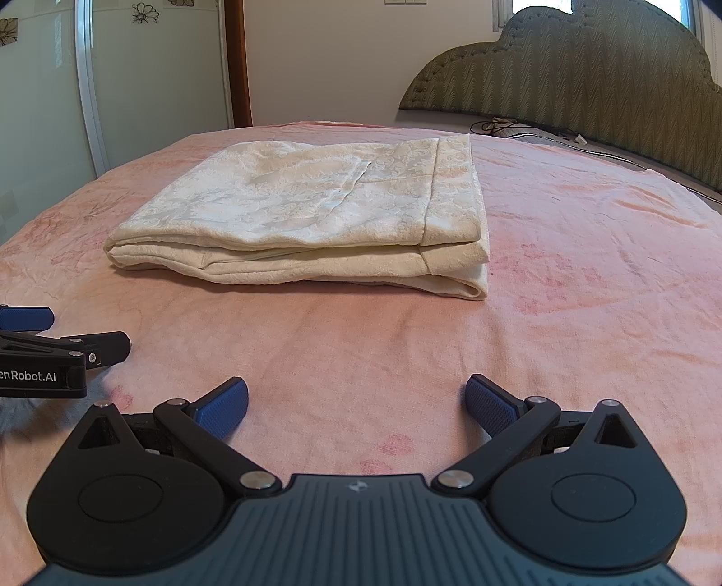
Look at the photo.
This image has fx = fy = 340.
Question: Is pixel (293, 338) nearer to the point the photo was taken from than pixel (610, 121)? Yes or no?
Answer: Yes

Question: Figure out whether pixel (542, 193) or pixel (242, 259) is nearer the camera.
Answer: Pixel (242, 259)

Question: Which is nearest the camera out of pixel (574, 201) and pixel (469, 106)?
Answer: Pixel (574, 201)

Question: Where along the depth axis is pixel (266, 98), counting from the camera?
Answer: 1.357 meters

Question: I want to know how far pixel (542, 193) is from pixel (266, 98).
Answer: 1.491 meters

